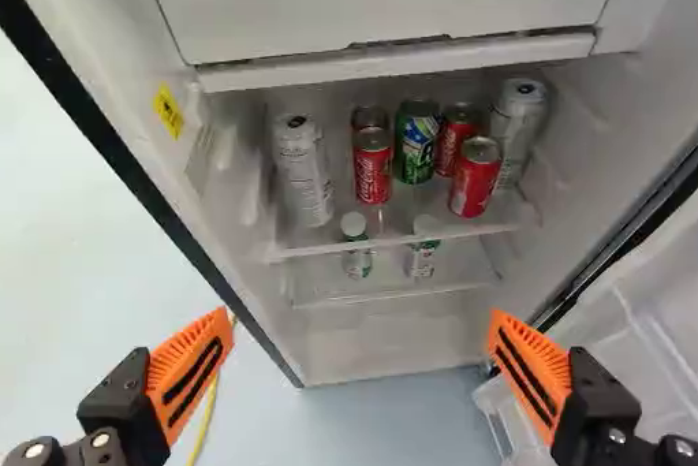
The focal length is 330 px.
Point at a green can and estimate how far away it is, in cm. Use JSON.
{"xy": [418, 125], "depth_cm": 43.4}
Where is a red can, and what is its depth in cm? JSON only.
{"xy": [478, 164], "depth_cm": 40.3}
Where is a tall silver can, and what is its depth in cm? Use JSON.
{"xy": [299, 145], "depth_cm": 36.5}
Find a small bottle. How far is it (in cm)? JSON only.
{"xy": [357, 260], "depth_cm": 57.3}
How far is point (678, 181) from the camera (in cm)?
27.7
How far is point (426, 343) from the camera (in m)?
0.743
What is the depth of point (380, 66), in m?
0.273
